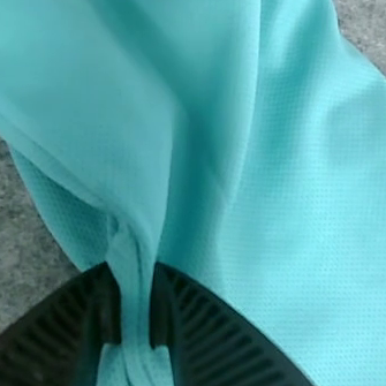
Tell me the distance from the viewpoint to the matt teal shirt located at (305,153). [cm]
14.7cm.
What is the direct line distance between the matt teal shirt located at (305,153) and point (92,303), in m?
0.073m.
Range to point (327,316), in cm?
14.6cm.
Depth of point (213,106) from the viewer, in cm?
14.3cm.
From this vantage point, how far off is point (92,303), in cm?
11.0cm.
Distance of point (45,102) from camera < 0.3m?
Yes.
